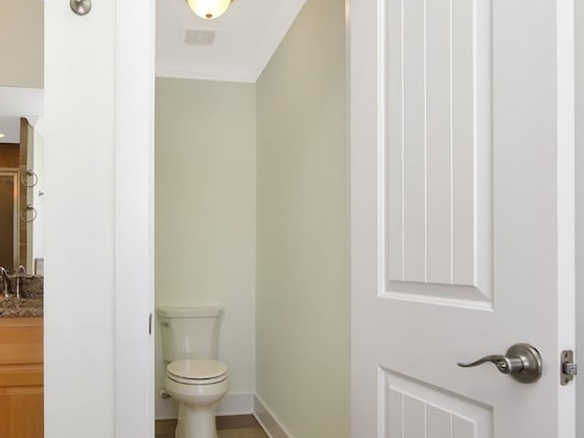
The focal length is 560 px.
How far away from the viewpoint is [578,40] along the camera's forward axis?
1012mm

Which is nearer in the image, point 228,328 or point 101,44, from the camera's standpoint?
point 101,44

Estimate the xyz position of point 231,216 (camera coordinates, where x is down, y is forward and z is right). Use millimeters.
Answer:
(-15, 3973, -430)

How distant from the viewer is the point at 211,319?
3729mm

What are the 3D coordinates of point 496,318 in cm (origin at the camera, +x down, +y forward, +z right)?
(18, 102, 37)

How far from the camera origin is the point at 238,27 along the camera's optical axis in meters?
3.31

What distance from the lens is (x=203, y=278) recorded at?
12.8ft

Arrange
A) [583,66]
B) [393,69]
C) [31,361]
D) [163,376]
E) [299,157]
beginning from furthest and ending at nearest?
[163,376] → [299,157] → [31,361] → [393,69] → [583,66]

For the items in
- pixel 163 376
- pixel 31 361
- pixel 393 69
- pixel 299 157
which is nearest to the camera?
pixel 393 69

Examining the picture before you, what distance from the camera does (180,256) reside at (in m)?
3.87

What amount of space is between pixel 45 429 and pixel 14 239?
1417 millimetres

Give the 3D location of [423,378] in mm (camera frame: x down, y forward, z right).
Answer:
(347, 1217, 286)

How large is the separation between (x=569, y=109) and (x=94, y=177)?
43.8 inches

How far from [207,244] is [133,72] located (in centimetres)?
252

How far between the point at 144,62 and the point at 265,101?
2.25 m

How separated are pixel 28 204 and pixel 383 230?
6.25 feet

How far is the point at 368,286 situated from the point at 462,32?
647 mm

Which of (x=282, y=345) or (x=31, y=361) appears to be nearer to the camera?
(x=31, y=361)

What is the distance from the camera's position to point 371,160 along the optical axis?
1.40m

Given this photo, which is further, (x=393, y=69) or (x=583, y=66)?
(x=393, y=69)

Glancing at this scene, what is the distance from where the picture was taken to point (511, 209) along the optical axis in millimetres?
996

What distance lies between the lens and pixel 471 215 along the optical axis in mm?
1082

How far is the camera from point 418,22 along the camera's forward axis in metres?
1.23
